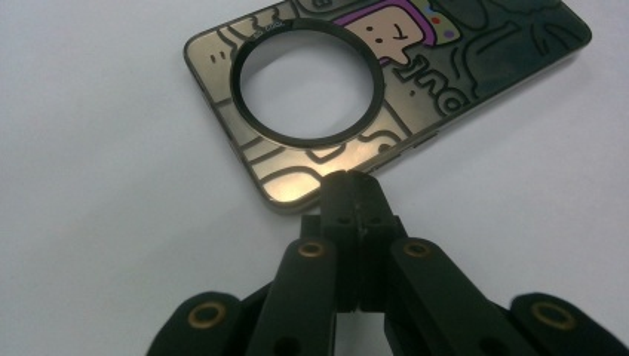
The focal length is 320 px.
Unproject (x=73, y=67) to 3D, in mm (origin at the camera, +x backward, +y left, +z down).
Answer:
(-128, 97, -45)

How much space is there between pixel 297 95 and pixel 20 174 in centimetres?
10.3

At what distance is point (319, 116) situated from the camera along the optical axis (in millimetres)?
126

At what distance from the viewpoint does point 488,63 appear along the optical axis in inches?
5.26

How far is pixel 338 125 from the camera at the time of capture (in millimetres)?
125

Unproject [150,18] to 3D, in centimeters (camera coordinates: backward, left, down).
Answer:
(-14.0, 7.2, -7.0)

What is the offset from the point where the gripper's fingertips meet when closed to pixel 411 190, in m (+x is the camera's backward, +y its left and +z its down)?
(-0.007, -0.026, -0.003)

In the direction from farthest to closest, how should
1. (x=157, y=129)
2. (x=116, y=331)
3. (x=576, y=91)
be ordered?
1. (x=576, y=91)
2. (x=157, y=129)
3. (x=116, y=331)

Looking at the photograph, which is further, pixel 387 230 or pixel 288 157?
pixel 288 157

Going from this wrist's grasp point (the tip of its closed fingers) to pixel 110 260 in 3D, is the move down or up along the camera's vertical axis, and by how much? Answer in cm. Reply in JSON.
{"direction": "down", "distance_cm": 1.9}

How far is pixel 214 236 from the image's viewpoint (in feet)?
0.349

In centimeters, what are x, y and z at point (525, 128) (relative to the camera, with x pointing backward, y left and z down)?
(-13.6, -9.0, -2.1)

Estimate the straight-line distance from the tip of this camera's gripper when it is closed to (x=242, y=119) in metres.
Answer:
0.046

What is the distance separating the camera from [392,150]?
0.370 ft

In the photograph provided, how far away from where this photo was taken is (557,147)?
134mm

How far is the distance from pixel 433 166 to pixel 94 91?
0.136 m

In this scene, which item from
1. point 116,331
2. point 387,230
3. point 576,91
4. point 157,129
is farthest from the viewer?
point 576,91

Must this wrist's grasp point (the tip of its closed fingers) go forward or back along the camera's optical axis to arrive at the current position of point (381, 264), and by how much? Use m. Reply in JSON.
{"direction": "back", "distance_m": 0.052}

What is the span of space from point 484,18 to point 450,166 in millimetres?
72

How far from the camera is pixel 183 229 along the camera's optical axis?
0.109m

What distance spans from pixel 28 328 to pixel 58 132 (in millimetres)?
66

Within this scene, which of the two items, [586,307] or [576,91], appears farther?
[576,91]

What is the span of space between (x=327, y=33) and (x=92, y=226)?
114 mm

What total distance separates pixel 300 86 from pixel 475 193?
0.080 metres

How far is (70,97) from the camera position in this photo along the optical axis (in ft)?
0.405

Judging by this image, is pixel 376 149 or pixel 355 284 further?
pixel 376 149

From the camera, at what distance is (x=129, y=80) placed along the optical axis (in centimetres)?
12.8
